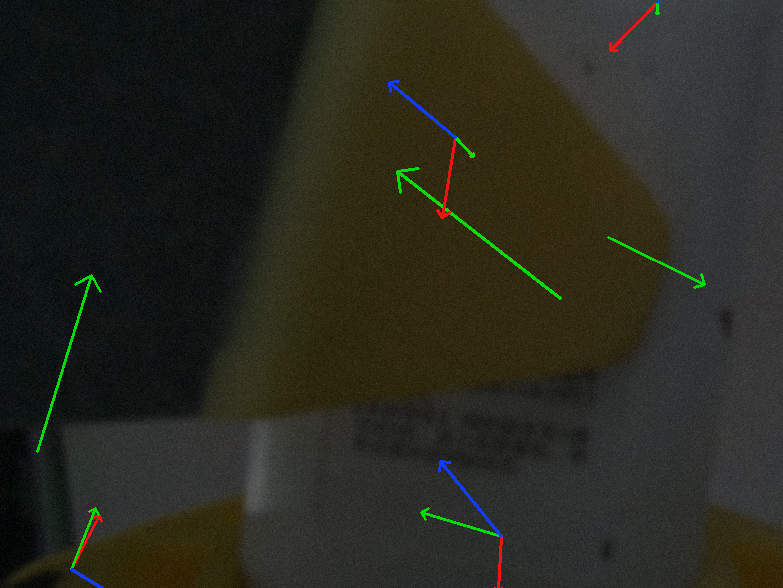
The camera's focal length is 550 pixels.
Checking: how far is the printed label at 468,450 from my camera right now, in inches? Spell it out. two inches
